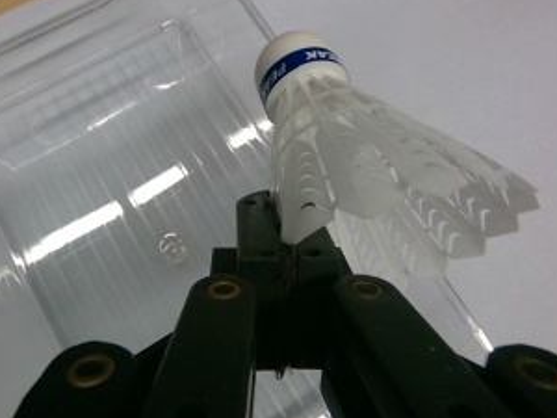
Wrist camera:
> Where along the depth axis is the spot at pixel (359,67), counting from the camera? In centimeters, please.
About 25.5 centimeters.
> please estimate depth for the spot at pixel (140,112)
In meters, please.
Close to 0.228 meters.
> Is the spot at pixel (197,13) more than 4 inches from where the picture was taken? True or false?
true
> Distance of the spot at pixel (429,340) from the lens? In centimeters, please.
Close to 6.4 centimeters.
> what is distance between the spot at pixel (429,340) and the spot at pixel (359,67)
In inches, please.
Around 8.7 inches.
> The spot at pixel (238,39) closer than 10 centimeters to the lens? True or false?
false
